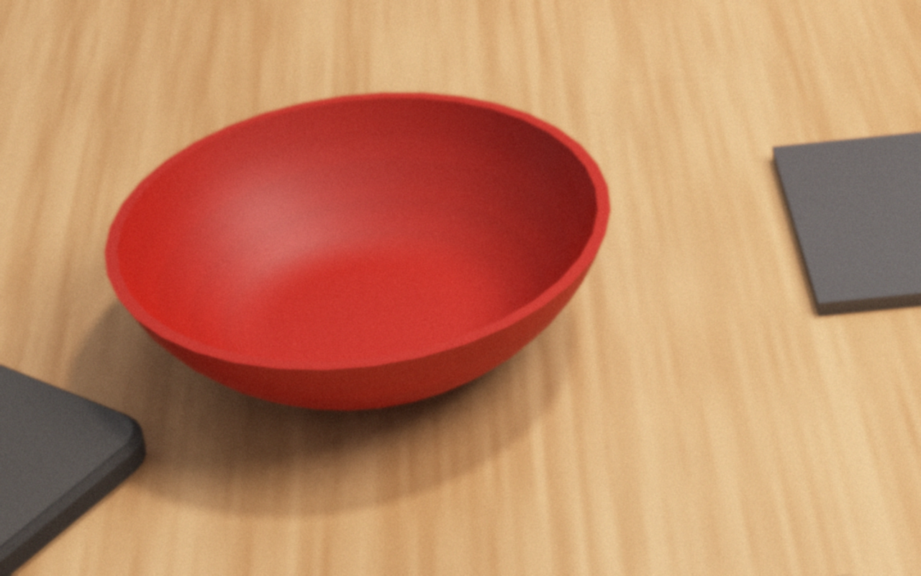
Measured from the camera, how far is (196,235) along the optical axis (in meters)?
0.576

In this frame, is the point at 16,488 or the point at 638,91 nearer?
the point at 16,488

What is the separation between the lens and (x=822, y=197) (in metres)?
0.589

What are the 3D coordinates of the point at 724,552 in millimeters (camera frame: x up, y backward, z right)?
(-55, -489, 55)

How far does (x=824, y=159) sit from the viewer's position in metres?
0.604

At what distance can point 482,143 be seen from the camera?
0.586 meters

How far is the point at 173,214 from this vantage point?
0.573 m

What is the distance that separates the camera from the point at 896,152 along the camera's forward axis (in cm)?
60.4

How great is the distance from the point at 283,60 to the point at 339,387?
20.0 cm

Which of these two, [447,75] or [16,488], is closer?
[16,488]

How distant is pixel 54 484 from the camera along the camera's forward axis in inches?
20.26

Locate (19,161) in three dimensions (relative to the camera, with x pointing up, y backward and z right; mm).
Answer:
(35, -649, -122)

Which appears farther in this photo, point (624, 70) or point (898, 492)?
point (624, 70)

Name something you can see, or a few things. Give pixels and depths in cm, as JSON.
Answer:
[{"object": "bowl", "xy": [360, 246], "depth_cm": 58.9}]

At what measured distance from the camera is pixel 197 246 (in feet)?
1.887

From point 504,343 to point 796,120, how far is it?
0.154 meters

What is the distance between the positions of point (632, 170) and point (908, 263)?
86 mm

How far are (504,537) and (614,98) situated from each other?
18.5cm
